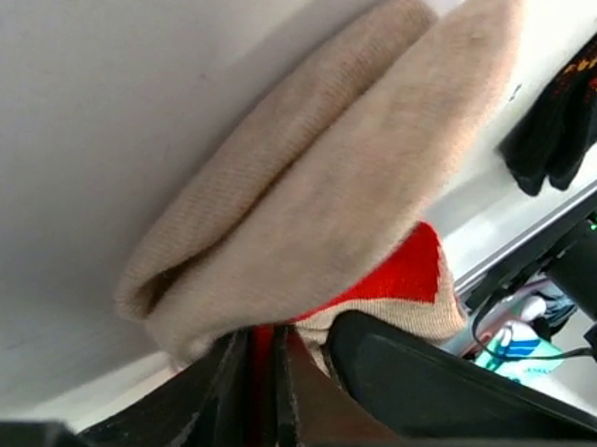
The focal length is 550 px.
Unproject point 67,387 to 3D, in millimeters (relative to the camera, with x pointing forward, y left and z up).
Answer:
(118, 51, -36)

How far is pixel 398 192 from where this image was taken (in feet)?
0.302

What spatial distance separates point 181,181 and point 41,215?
0.023m

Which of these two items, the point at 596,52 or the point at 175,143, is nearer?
the point at 175,143

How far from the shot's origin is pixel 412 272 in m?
0.156

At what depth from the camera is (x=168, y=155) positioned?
0.086 meters

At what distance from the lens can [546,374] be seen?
81.3 cm

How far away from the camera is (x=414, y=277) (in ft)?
0.513

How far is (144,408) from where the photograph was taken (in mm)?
84

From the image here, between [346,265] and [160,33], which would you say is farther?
[346,265]

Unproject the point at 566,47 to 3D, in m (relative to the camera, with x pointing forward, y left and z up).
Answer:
(0.163, -0.077, 0.050)

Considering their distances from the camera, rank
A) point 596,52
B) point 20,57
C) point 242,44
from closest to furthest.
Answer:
point 20,57 < point 242,44 < point 596,52

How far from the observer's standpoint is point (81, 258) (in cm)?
8.9

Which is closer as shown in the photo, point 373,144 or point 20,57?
point 20,57

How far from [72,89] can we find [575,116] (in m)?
0.162

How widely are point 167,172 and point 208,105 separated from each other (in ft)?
0.043

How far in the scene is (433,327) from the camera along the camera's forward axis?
161mm

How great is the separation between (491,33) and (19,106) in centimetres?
7.0

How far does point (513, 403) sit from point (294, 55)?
0.370 feet

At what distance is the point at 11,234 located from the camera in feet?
0.248

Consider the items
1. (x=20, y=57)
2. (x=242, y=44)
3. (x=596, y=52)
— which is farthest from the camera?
(x=596, y=52)

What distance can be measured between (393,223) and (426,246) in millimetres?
68

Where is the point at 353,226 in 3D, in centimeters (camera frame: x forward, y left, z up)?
(9.5, -0.9, -0.1)
